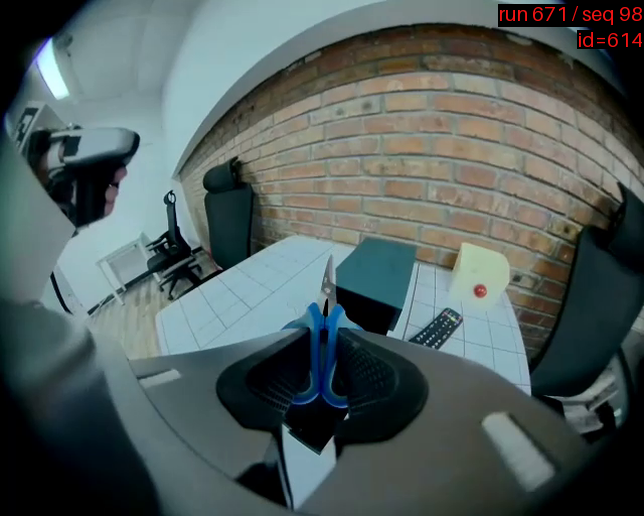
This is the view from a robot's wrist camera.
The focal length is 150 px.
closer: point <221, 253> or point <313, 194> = point <313, 194>
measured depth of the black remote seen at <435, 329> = 22 cm
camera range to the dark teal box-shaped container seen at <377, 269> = 30 cm
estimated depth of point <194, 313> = 30 cm
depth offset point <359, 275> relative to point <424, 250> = -10 cm
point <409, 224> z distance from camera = 39 cm
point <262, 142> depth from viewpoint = 56 cm
